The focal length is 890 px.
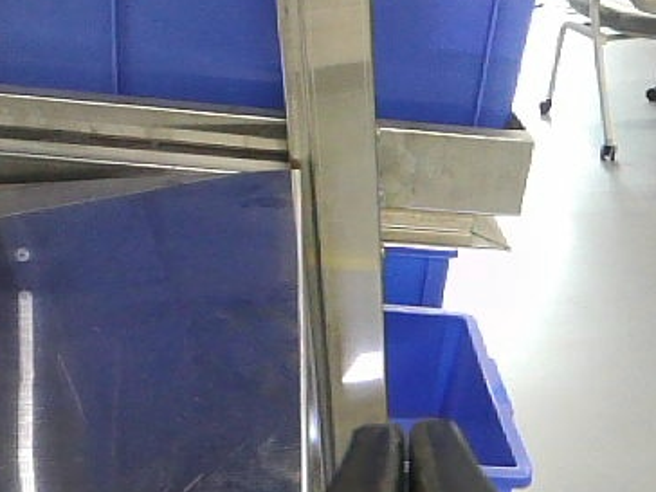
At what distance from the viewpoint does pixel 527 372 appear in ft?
5.875

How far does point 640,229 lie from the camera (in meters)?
2.368

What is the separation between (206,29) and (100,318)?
12.68 inches

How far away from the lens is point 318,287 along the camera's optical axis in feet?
2.318

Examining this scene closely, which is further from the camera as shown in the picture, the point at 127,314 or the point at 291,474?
the point at 127,314

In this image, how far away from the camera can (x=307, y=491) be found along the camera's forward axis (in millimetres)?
343

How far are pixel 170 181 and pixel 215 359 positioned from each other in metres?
0.256

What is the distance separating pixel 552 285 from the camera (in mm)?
2111

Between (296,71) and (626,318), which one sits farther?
(626,318)

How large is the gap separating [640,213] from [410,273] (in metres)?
1.293

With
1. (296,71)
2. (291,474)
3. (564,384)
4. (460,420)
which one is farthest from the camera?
(564,384)

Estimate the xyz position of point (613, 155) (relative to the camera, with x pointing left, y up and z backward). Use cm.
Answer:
(-92.7, 29.4, -285.5)

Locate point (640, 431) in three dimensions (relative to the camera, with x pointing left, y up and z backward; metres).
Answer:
(-0.570, -0.341, -1.592)

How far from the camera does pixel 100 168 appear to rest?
2.211 feet

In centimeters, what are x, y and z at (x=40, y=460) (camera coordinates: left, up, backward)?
(11.5, -8.6, -36.9)

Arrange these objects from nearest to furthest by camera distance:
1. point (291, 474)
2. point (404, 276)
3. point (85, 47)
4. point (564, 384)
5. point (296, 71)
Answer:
point (291, 474) < point (296, 71) < point (85, 47) < point (404, 276) < point (564, 384)

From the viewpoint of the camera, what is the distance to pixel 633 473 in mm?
1494

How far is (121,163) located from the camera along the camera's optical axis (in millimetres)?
674

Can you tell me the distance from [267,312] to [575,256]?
1901mm

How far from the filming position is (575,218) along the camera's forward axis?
8.034 ft

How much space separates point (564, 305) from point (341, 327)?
1416 millimetres

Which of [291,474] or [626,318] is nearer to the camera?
[291,474]

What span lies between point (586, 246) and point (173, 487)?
6.843ft
